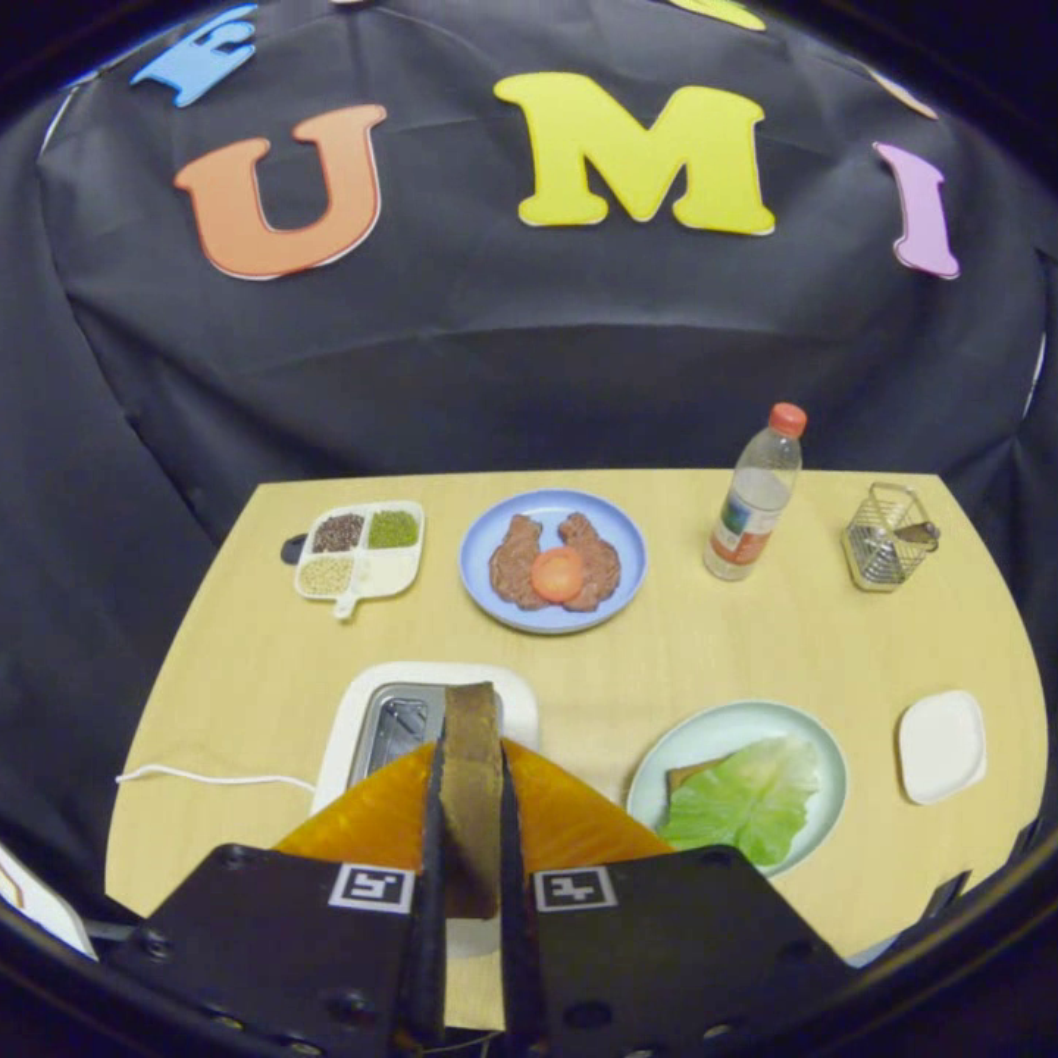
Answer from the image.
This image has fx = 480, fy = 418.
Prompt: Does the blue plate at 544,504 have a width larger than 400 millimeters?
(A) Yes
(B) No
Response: (B)

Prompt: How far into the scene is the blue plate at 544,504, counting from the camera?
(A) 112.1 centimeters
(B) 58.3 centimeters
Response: (B)

